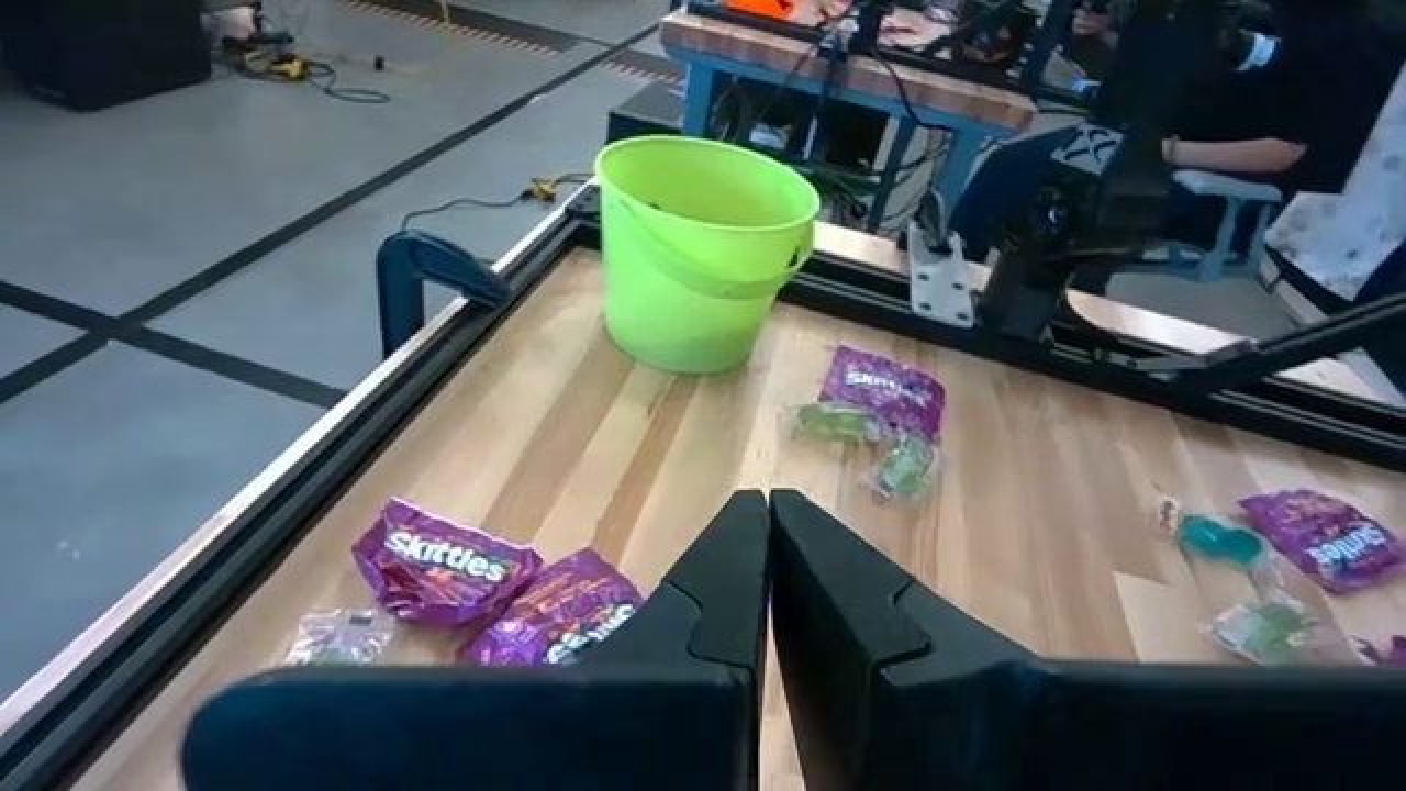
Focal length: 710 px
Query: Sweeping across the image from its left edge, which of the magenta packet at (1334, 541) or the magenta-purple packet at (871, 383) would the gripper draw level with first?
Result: the magenta-purple packet
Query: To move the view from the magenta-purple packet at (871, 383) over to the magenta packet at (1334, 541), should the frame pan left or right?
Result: right
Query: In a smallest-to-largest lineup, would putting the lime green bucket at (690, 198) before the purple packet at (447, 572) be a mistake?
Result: yes
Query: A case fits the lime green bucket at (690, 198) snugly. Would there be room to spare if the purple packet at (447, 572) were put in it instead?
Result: yes
